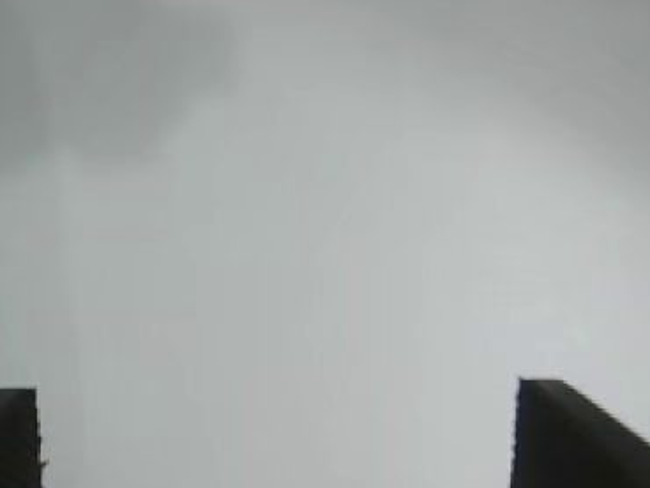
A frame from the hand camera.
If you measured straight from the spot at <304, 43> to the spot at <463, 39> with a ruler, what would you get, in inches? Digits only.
2.1
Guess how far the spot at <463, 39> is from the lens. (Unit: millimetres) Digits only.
314
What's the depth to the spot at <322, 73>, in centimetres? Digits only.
31.2
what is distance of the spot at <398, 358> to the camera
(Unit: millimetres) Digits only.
334
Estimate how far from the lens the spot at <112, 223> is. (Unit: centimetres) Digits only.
31.4
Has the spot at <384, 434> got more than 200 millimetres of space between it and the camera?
Yes
